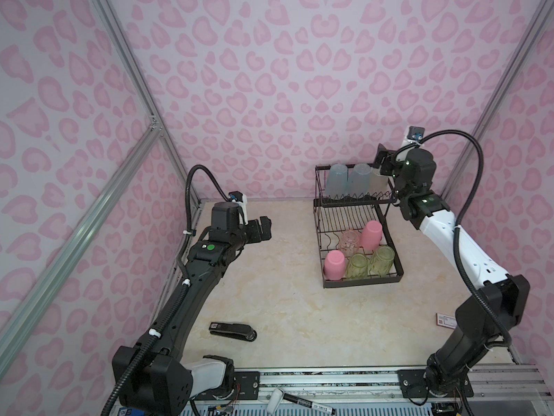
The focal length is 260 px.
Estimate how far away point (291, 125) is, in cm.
99.1
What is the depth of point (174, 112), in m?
0.934
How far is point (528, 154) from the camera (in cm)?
80.9
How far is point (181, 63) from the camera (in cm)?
81.9
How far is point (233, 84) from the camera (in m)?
0.876
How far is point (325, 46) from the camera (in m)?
0.801
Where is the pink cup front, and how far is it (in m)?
(335, 261), 0.876 m
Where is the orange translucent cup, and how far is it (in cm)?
(350, 239), 101.7 cm
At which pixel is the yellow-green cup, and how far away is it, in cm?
(380, 183), 95.0 cm
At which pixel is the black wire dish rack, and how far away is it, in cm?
(356, 238), 103.9 cm
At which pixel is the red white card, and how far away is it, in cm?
(450, 322), 85.8 cm
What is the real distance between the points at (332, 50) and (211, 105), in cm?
45.2
